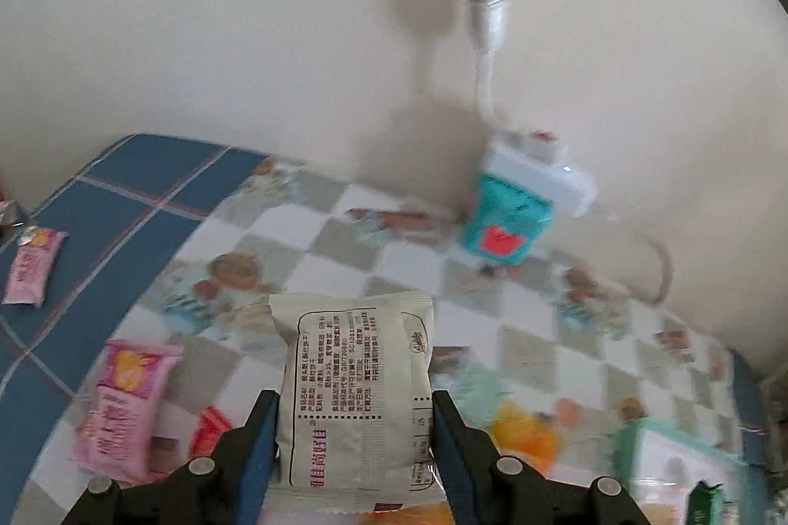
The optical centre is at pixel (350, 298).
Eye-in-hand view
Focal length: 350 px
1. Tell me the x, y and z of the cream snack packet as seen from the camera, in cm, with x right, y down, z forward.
(0.2, 2.8, 10.9)
